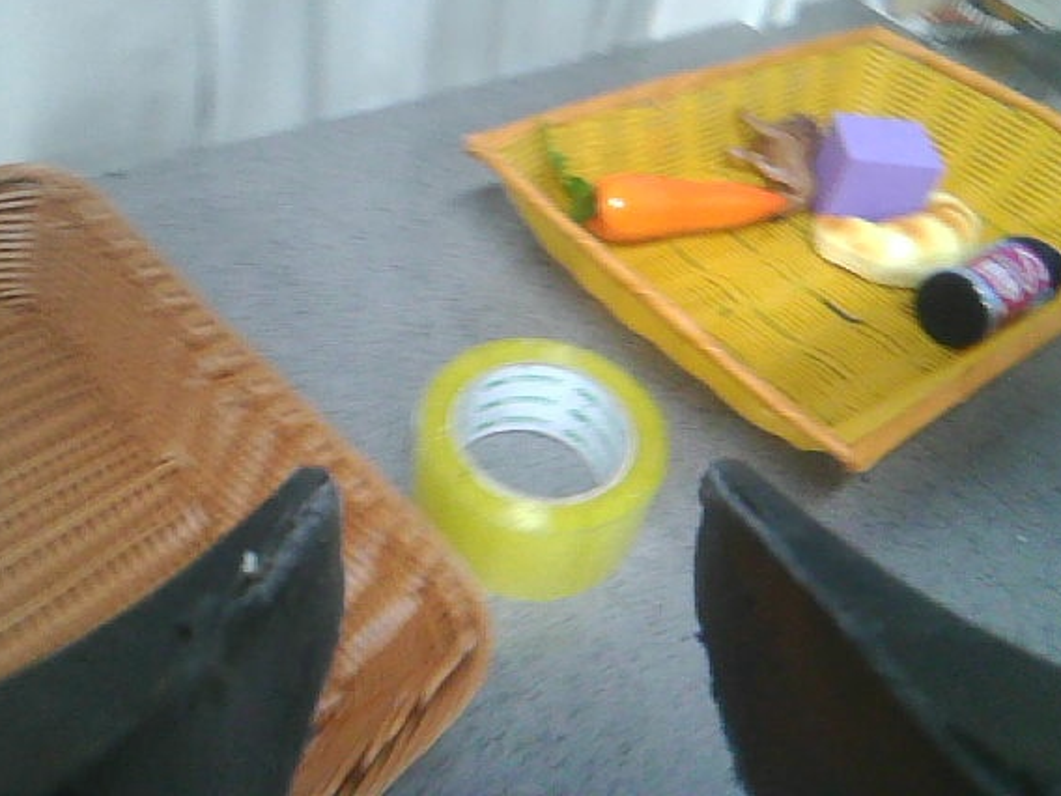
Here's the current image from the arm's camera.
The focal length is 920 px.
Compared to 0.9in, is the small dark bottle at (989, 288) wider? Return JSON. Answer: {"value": true}
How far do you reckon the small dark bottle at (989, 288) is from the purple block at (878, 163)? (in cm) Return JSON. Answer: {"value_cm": 10.5}
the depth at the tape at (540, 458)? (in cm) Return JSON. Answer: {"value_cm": 45.5}
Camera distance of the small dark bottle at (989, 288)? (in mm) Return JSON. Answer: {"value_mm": 522}
